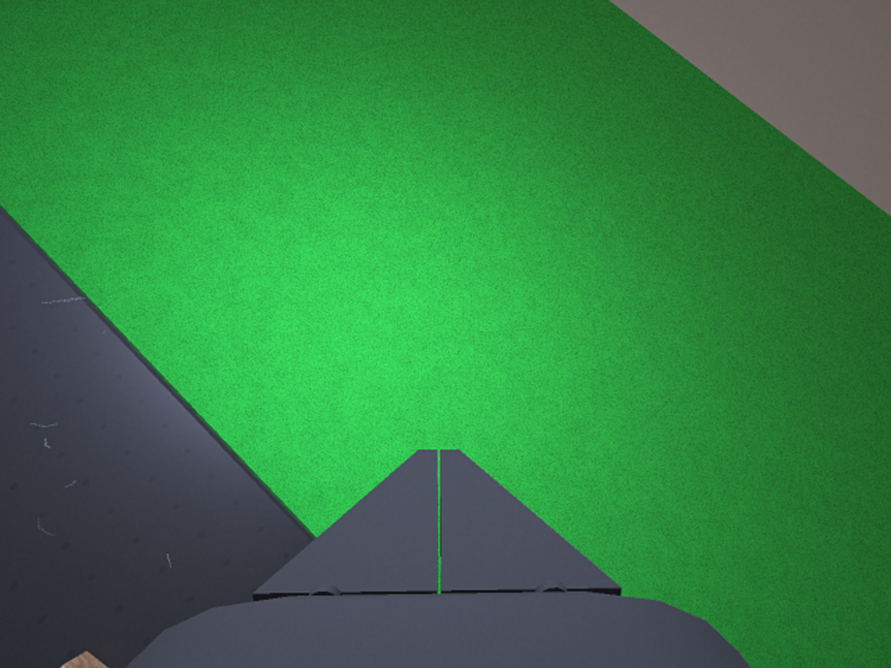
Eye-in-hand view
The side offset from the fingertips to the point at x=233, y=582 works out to 119 mm to the left.
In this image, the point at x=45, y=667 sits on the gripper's left.
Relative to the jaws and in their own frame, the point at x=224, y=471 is 136 mm to the left, 63 mm down and 95 mm forward.
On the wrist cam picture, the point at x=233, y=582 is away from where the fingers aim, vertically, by 113 mm down.
